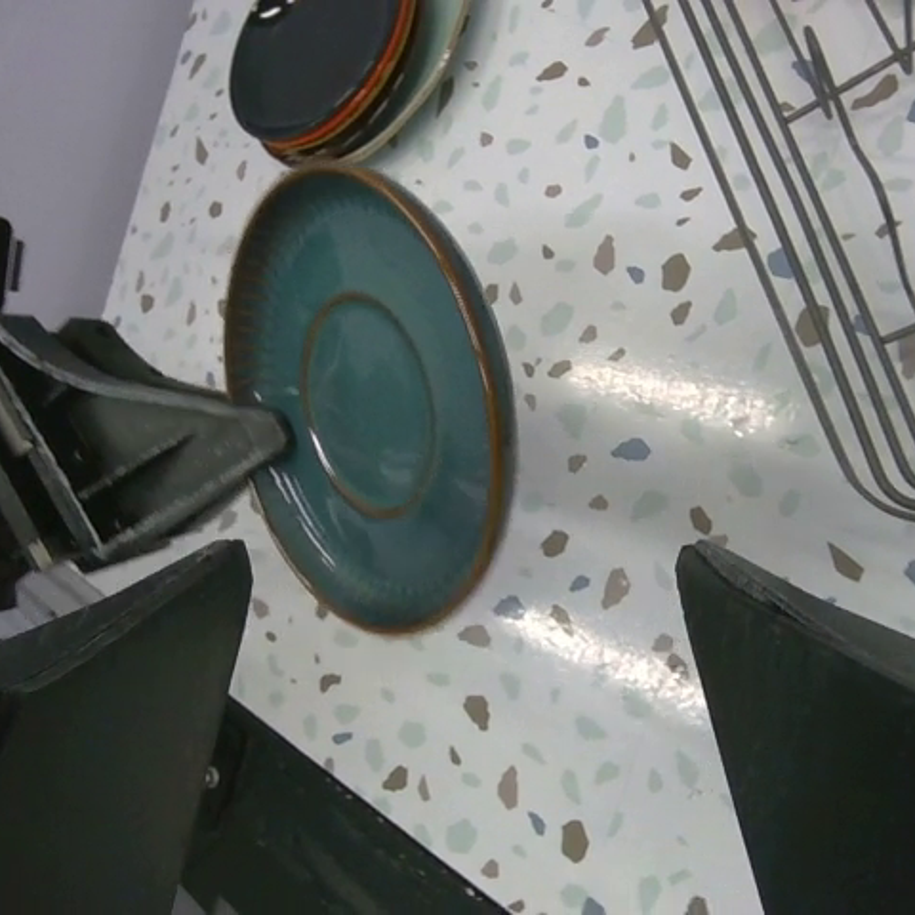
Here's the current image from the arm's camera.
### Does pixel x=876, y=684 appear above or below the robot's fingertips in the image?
In the image, pixel x=876, y=684 is below the robot's fingertips.

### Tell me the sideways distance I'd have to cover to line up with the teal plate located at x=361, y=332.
For the teal plate located at x=361, y=332: 3.1 centimeters to the left.

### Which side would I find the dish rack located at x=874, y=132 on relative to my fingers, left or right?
right

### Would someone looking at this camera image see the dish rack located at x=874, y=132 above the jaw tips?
Yes.

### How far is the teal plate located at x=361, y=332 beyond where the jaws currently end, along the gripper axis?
9.8 centimeters along the approach axis.

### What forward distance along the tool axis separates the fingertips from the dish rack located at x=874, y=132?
Still 23.3 centimeters.

